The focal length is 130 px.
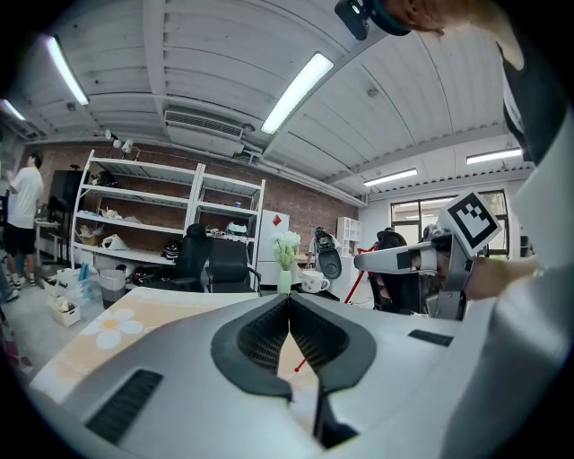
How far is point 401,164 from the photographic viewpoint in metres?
2.216

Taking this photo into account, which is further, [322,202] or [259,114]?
[322,202]

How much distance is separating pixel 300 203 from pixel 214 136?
88.17 inches

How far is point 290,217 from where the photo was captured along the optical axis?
10.112ft

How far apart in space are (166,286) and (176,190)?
177.2cm

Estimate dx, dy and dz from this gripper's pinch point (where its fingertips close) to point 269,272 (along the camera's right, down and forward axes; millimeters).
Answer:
(-299, 673, 2038)

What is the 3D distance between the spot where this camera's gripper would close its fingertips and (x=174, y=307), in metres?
0.471

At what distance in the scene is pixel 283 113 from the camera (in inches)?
50.60

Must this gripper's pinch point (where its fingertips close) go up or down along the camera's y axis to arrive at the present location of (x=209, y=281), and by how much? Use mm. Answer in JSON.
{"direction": "down", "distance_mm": 456}

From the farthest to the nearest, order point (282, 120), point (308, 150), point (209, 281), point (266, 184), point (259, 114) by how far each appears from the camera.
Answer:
point (266, 184) > point (308, 150) > point (259, 114) > point (282, 120) > point (209, 281)

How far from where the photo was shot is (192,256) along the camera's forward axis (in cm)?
123.2

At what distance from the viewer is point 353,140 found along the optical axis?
194.5 centimetres

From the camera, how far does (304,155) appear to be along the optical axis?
8.569 ft

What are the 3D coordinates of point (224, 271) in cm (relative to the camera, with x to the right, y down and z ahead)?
(-71.6, 48.6, 143.2)

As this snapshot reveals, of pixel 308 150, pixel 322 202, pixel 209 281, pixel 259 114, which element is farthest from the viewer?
pixel 322 202

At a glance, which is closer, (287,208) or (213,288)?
(213,288)

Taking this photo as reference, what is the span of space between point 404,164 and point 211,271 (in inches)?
152.89

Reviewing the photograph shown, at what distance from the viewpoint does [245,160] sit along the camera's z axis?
243.1cm

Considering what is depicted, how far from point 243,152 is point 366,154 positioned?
2392 millimetres

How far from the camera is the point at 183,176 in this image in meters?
1.649

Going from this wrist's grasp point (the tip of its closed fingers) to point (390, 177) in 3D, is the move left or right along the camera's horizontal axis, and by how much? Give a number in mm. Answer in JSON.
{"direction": "right", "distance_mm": 2130}

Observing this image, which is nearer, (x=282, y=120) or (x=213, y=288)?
(x=213, y=288)

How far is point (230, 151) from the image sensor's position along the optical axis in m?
2.158

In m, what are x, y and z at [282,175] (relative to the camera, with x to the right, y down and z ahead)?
(-0.092, -1.155, 2.788)

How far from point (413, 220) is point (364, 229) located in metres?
1.557

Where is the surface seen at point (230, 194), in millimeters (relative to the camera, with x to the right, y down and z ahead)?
(-1075, -656, 2392)

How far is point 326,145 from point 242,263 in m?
2.422
